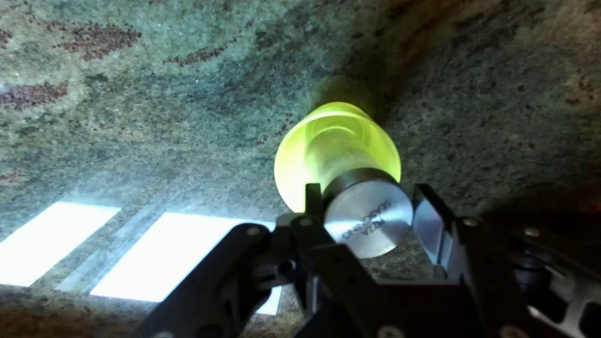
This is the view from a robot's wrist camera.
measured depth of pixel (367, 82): 268 mm
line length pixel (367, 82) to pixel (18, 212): 366 mm
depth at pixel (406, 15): 248 mm
